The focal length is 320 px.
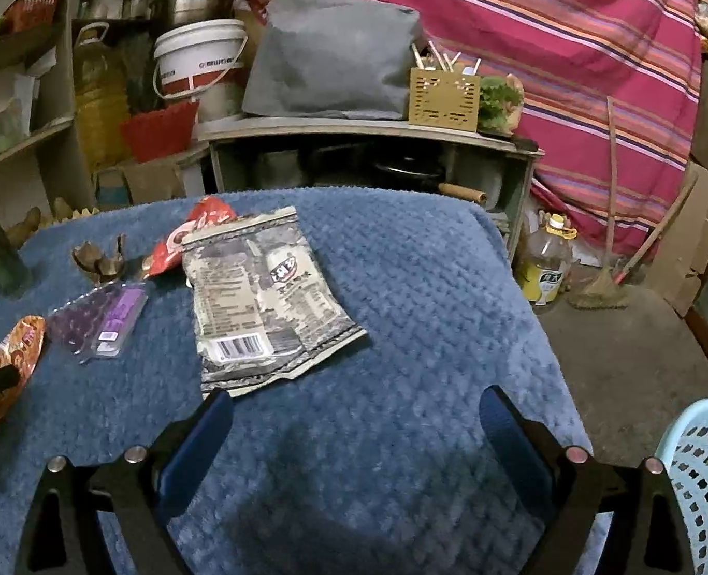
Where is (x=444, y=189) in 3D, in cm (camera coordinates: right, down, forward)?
(19.2, -20.9, 63.9)

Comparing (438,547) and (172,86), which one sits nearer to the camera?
(438,547)

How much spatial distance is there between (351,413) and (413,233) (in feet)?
0.602

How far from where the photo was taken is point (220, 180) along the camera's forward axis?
71.0cm

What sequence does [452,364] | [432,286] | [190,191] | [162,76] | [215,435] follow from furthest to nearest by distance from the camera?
[162,76], [190,191], [432,286], [452,364], [215,435]

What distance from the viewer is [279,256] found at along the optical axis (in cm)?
21.5

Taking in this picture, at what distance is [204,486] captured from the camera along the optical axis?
11.7 cm

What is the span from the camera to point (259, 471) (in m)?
0.126

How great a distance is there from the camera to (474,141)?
563 mm

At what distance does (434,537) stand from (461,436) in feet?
0.172

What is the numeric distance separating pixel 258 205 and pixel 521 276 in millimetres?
888

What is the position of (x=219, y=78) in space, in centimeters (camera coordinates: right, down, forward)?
(-38.2, -59.8, 70.8)

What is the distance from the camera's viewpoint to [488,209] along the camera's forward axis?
2.312 feet

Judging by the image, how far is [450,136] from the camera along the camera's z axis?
571 mm

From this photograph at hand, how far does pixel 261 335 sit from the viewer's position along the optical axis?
7.22 inches

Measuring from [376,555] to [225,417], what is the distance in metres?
0.083

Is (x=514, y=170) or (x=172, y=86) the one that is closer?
(x=514, y=170)
